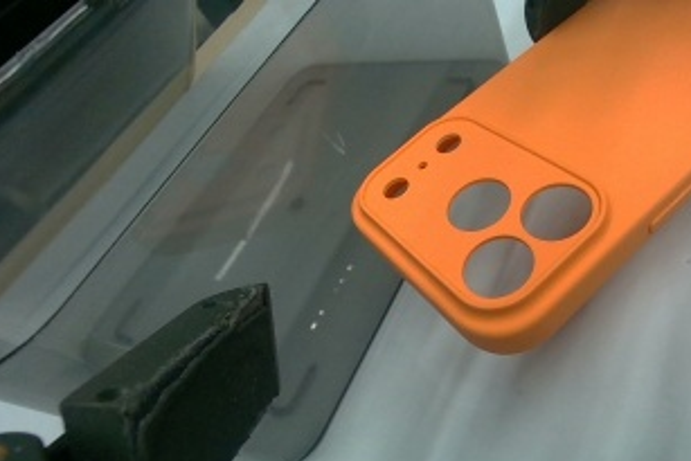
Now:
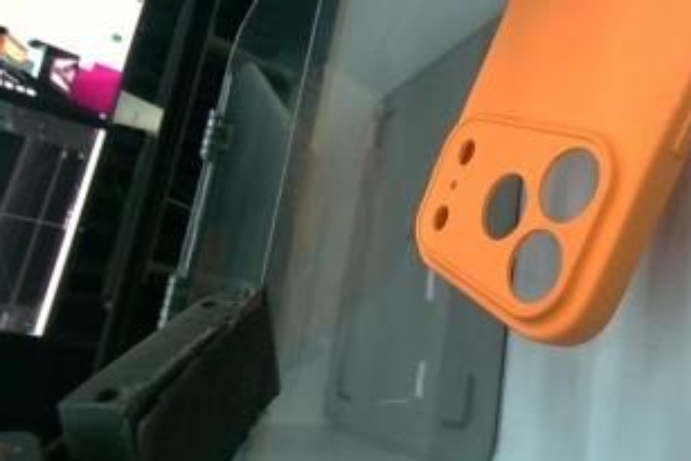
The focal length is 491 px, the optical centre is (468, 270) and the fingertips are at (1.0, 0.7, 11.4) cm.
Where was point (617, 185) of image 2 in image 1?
[606, 228]
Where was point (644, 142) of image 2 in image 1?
[635, 207]
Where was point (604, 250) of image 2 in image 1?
[572, 278]
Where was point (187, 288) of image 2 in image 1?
out of view
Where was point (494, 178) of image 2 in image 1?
[475, 176]
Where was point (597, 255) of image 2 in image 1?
[568, 277]
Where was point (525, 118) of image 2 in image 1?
[526, 142]
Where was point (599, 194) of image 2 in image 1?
[588, 229]
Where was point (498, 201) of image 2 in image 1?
[471, 198]
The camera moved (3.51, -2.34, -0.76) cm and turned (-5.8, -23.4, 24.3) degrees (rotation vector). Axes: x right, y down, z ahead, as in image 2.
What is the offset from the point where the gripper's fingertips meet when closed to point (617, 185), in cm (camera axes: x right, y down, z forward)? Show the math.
In image 1: (606, 228)
Lens distortion: small
Corrected for the turn = (606, 228) rotated by (5.8, 23.4, -24.3) degrees = (813, 47)
Parallax in x = 813 - 617 = 196 px
Pixels from centre = 813 - 468 = 345 px
Depth = (focal length · move right - pixels from centre · move ahead) / parallax = (491 · 3.51 - 345 · (-0.76)) / 196 = (1723.41 - (-262.2)) / 196 = 1985.61 / 196 = 10.1 cm
Right of the camera = (x - centre x) · depth / focal length = (617 - 468) · 10.1 / 491 = 3.1 cm
Down from the camera = (y - centre y) · depth / focal length = (185 - 270) · 10.1 / 491 = -1.7 cm
Offset = (right, down, depth) - fingertips = (3.1, -1.7, 10.1) - (1.0, 0.7, 11.4) = (2.1, -2.4, -1.3) cm
Would closing now pinch that exact spot? no
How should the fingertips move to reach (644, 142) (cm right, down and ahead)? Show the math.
In image 1: (635, 207)
Lens distortion: small
Corrected for the turn = (635, 207) rotated by (5.8, 23.4, -24.3) degrees = (844, 1)
Parallax in x = 844 - 644 = 200 px
Pixels from centre = 844 - 468 = 376 px
Depth = (focal length · move right - pixels from centre · move ahead) / parallax = (491 · 3.51 - 376 · (-0.76)) / 200 = (1723.41 - (-285.76)) / 200 = 2009.17 / 200 = 10.0 cm
Right of the camera = (x - centre x) · depth / focal length = (644 - 468) · 10.0 / 491 = 3.6 cm
Down from the camera = (y - centre y) · depth / focal length = (142 - 270) · 10.0 / 491 = -2.6 cm
Offset = (right, down, depth) - fingertips = (3.6, -2.6, 10.0) - (1.0, 0.7, 11.4) = (2.6, -3.3, -1.4) cm
Would closing now pinch that exact spot? no
